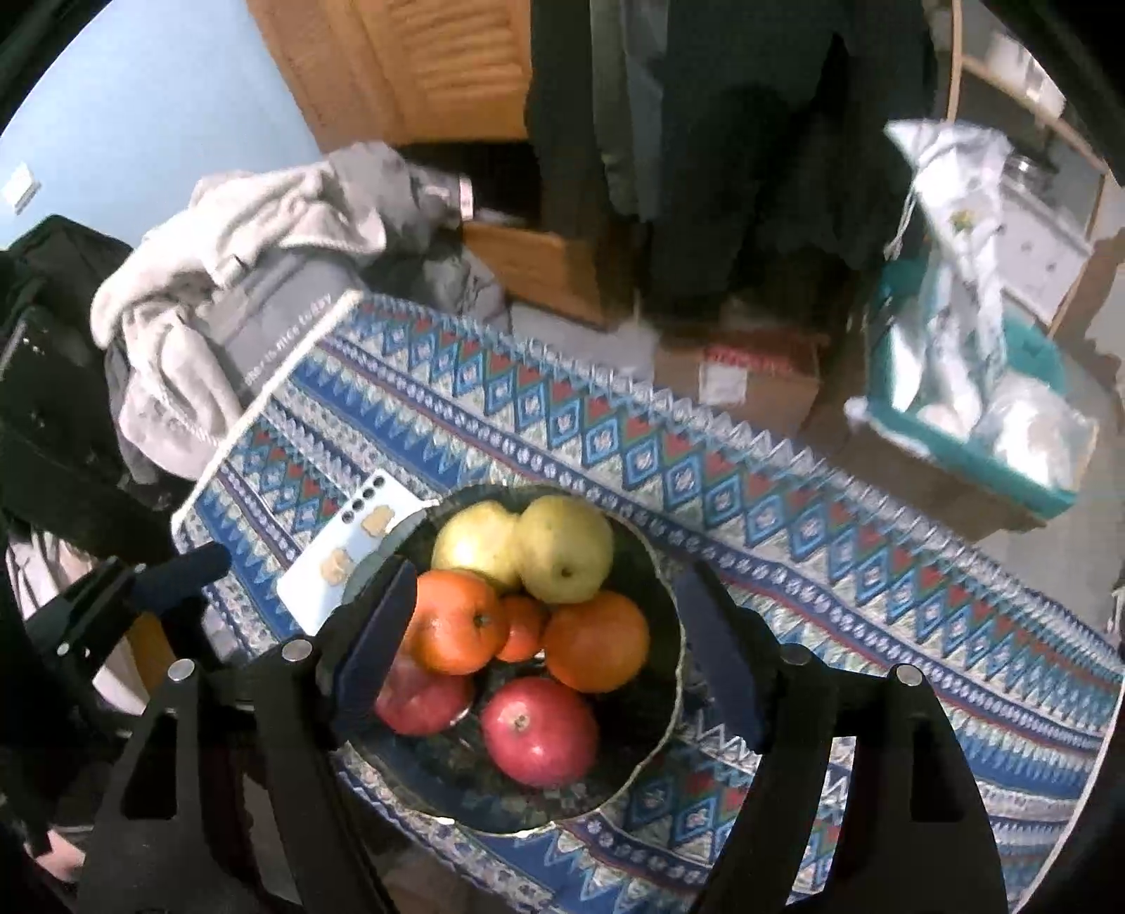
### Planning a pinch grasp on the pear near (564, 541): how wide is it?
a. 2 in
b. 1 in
a. 2 in

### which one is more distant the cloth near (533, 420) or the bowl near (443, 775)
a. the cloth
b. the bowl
a. the cloth

